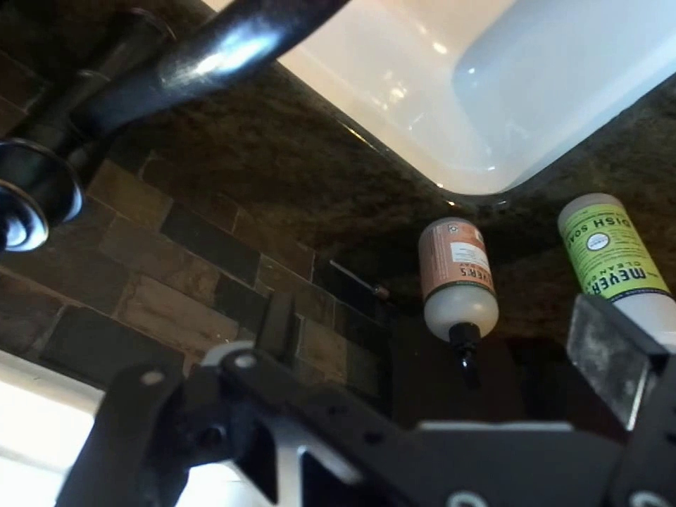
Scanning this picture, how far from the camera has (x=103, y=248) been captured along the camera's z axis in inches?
15.72

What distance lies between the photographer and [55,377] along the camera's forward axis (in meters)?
0.315

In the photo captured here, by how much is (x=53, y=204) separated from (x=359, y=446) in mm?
250

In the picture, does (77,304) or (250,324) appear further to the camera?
(250,324)

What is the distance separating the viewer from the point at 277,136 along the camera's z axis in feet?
1.592

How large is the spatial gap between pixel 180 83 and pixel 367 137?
303 millimetres

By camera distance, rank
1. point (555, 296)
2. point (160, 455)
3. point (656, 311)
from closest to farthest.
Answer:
point (160, 455)
point (656, 311)
point (555, 296)

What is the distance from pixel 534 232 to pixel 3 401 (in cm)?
48.7

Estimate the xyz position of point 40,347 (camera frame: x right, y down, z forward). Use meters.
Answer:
(-0.190, 0.060, 0.328)

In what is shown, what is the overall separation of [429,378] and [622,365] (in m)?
0.368

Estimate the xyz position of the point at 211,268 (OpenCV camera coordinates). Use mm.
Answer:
(-113, 14, 463)

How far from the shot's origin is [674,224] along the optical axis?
0.533 metres

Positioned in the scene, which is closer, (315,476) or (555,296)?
(315,476)

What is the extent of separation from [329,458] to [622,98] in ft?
1.616

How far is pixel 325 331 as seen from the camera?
20.45 inches

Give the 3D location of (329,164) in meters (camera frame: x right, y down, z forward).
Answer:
(-0.008, -0.087, 0.502)

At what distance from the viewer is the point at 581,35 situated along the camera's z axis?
0.502 metres

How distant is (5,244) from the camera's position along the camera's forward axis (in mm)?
258

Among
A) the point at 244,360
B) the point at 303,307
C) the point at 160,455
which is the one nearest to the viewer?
the point at 160,455

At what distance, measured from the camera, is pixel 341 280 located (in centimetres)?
58.5

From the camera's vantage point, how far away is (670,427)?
0.287ft

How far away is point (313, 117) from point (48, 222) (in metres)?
0.263

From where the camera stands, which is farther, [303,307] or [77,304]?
[303,307]
